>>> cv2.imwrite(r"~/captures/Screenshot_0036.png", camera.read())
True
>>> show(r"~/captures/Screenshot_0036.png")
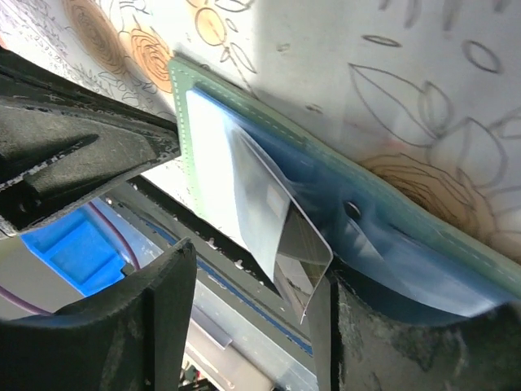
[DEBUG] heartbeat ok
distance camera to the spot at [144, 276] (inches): 3.9
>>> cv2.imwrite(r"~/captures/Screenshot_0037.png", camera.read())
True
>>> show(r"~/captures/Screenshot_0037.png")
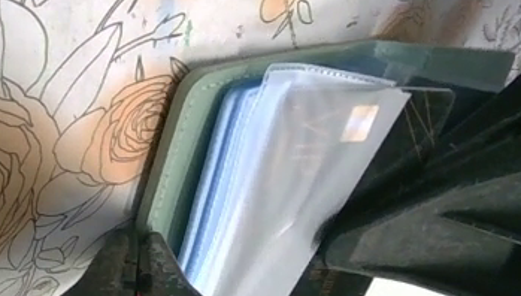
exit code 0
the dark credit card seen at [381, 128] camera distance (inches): 7.0
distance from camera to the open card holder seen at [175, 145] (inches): 5.3
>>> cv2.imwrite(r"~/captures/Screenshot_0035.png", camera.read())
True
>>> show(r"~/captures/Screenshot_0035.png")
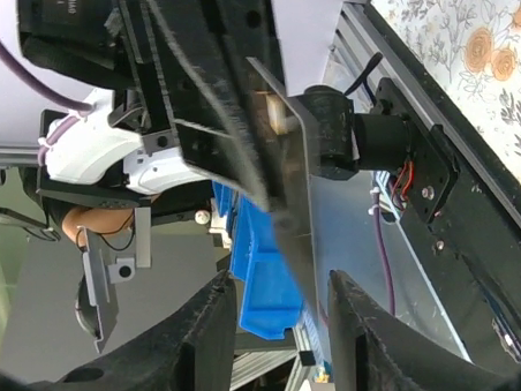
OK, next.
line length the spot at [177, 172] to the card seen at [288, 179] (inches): 15.3
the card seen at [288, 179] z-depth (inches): 7.3
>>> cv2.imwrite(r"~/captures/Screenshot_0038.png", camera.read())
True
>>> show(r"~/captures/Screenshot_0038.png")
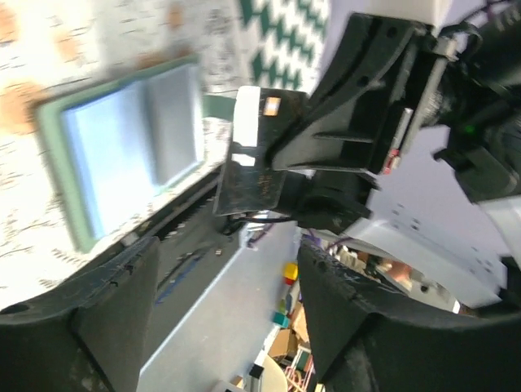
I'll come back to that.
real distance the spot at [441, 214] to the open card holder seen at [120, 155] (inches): 27.3
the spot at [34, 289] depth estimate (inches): 8.0
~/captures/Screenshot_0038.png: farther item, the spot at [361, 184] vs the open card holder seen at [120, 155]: spot at [361, 184]
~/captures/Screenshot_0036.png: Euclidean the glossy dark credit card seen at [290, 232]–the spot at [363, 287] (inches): 1.5
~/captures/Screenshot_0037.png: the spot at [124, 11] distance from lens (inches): 4.2
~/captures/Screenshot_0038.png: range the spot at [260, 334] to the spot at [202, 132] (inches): 21.8
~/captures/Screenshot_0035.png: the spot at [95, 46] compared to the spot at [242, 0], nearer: spot at [242, 0]
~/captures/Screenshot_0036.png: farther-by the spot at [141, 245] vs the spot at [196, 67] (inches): 13.8
